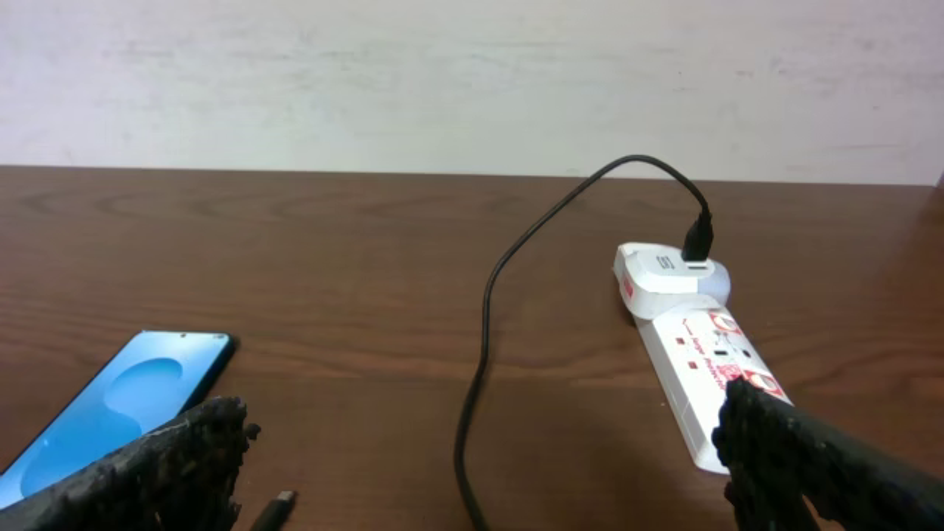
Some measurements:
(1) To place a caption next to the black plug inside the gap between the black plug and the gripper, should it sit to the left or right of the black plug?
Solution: Left
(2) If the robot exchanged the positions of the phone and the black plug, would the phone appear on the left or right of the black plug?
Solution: Right
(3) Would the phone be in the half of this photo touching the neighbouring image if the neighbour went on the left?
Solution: Yes
